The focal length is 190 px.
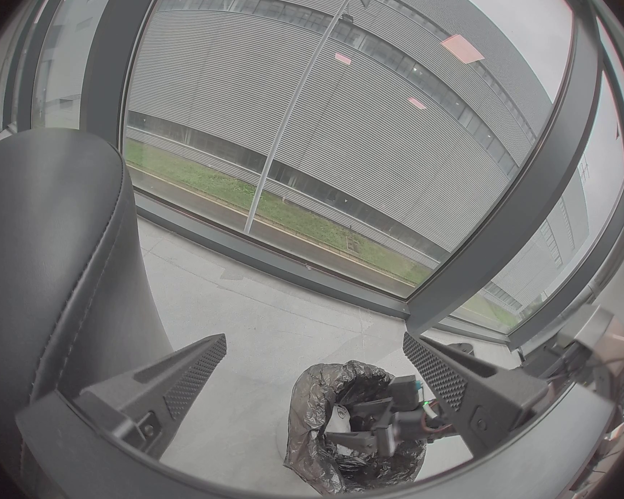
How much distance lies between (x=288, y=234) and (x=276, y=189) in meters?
0.159

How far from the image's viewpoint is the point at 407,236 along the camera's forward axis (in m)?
0.615

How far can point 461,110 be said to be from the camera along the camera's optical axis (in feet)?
1.180

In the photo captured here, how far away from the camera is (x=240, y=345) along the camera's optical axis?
1.416 feet

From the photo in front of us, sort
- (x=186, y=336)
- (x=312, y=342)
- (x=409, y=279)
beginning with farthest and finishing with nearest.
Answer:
(x=409, y=279) → (x=312, y=342) → (x=186, y=336)

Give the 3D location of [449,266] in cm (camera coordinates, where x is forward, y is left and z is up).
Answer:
(64.1, -54.4, -7.2)

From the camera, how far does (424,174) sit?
0.488 meters

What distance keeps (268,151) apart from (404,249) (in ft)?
1.858

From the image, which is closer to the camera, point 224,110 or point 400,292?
point 224,110

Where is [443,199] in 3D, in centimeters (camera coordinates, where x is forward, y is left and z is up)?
(52.5, -43.1, 16.1)

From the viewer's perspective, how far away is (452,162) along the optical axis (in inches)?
17.88

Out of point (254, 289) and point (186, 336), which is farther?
point (254, 289)

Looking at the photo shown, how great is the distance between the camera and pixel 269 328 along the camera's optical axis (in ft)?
1.645

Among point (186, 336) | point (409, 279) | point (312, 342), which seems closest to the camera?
point (186, 336)

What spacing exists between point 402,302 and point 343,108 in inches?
30.46

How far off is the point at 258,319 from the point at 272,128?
20.92 inches

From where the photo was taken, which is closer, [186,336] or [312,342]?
[186,336]

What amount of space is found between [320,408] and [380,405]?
115 mm

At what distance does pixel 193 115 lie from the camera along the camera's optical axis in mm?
418

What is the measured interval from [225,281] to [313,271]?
0.995 ft

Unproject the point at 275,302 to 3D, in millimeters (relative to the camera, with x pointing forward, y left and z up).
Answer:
(569, 114, -165)

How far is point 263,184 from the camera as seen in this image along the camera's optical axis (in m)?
0.546

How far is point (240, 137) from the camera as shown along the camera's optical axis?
0.463 meters
